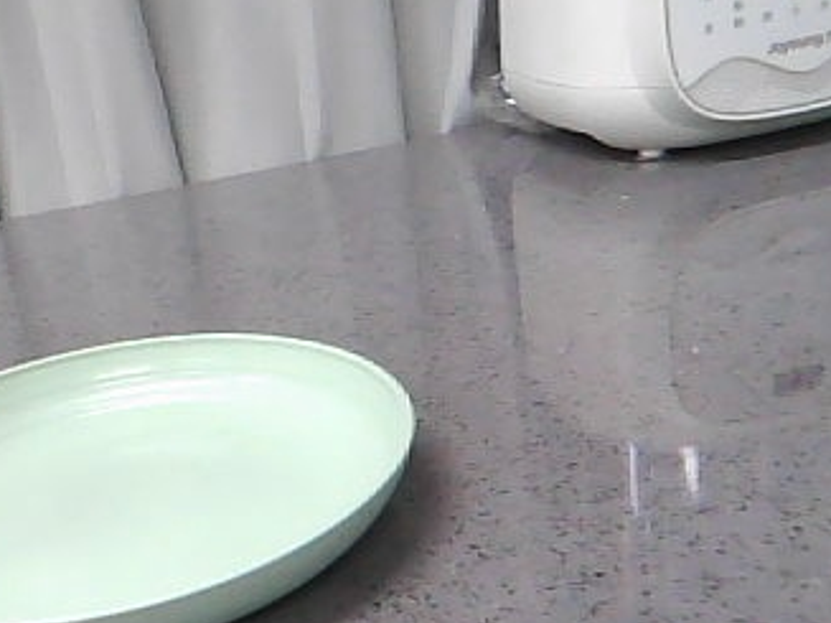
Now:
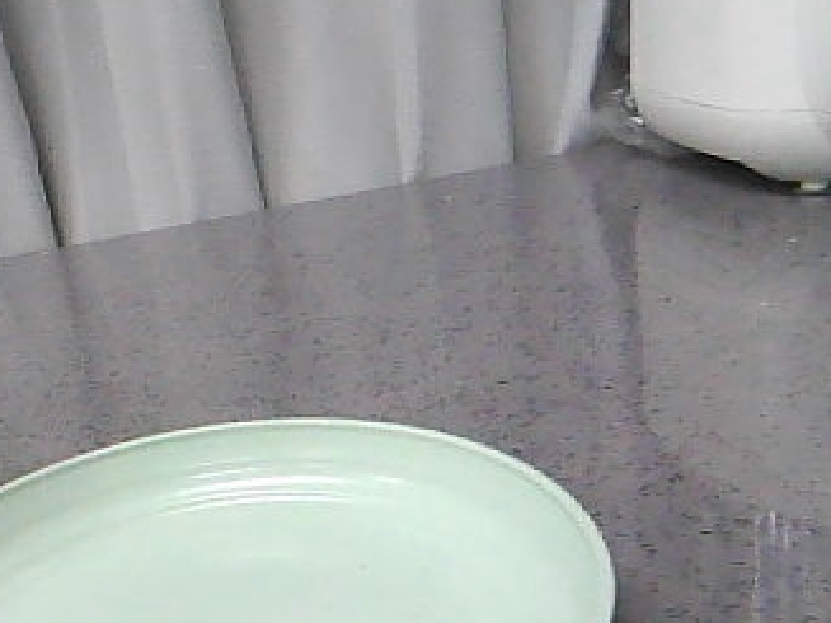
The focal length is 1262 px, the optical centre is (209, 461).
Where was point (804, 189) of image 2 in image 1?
[642, 156]
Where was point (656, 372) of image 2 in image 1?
[494, 301]
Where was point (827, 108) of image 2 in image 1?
[652, 84]
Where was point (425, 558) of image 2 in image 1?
[284, 434]
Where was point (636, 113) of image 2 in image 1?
[509, 95]
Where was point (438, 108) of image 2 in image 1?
[336, 93]
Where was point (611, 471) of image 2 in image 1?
[444, 374]
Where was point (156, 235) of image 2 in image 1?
[86, 209]
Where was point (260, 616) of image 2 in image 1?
[152, 482]
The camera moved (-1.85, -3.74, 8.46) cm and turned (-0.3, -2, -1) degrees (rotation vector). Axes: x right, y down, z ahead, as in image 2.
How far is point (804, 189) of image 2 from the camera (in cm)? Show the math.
In image 1: (642, 156)
Lens distortion: small
With the camera's turn undone = (642, 156) rotated by (0.3, 2, 1) degrees = (698, 153)
Shift in x = 698 - 804 = -106 px
Pixels from centre = 698 - 209 = 489 px
Depth = (focal length * move right - pixels from centre * move ahead) / shift = (1262 * (-1.85) - 489 * 8.46) / (-106) = (-2334.7 - 4136.94) / (-106) = -6471.64 / (-106) = 61.1 cm
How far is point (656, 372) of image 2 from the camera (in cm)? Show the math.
In image 1: (494, 301)
Lens distortion: small
With the camera's turn undone = (494, 301) rotated by (0.3, 2, 1) degrees = (544, 298)
Shift in x = 544 - 656 = -112 px
Pixels from centre = 544 - 209 = 335 px
Depth = (focal length * move right - pixels from centre * move ahead) / shift = (1262 * (-1.85) - 335 * 8.46) / (-112) = (-2334.7 - 2834.1) / (-112) = -5168.8 / (-112) = 46.1 cm
